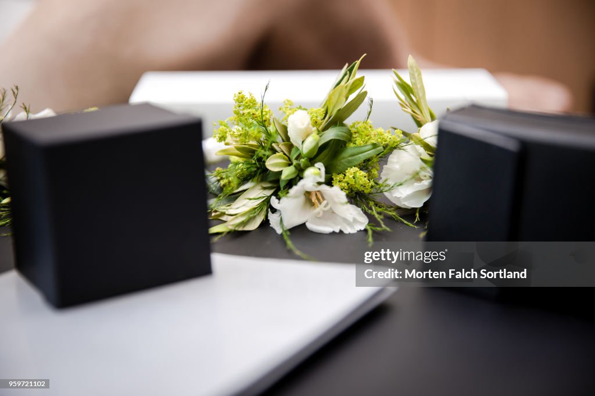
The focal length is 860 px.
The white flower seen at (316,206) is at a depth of 49 cm.
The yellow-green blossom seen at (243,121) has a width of 3 cm.
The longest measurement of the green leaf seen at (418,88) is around 4 cm.
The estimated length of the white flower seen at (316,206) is 5 cm.
